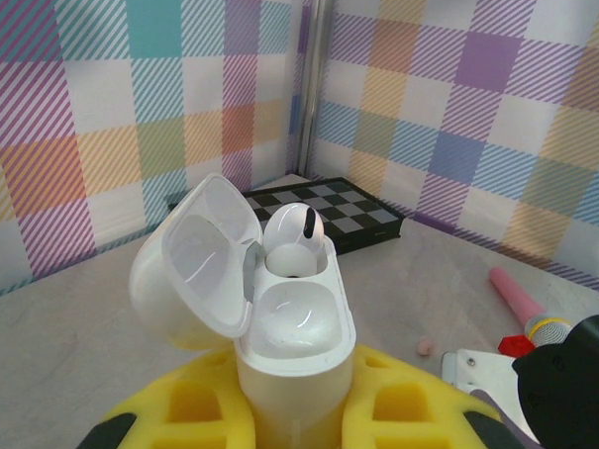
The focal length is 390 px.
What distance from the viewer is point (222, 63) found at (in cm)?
64.8

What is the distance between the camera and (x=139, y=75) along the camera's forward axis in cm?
53.1

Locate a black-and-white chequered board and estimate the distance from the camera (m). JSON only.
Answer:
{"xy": [341, 211], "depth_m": 0.667}

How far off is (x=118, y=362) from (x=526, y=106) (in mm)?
721

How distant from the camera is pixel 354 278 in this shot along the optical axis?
57.4 cm

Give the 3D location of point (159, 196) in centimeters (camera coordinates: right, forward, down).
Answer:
(-23.0, 63.8, -4.7)

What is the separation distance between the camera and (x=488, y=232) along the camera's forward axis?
0.77 metres

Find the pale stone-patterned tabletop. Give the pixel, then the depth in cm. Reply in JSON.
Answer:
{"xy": [103, 312], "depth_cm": 45.3}

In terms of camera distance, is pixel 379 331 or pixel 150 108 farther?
pixel 150 108

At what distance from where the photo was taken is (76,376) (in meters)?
0.38

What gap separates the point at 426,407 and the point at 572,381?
158mm

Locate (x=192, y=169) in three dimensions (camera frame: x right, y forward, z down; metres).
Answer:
(-0.187, 0.678, -0.096)

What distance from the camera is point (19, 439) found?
1.044ft

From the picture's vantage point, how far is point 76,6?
0.44 meters

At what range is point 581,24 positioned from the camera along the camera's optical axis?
0.59 metres

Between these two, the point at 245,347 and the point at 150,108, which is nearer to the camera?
the point at 245,347

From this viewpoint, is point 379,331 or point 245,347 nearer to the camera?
point 245,347

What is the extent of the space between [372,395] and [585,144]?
2.437 ft

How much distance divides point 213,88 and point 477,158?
501 mm

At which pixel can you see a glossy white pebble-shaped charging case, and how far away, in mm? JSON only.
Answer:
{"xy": [296, 326], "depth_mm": 70}
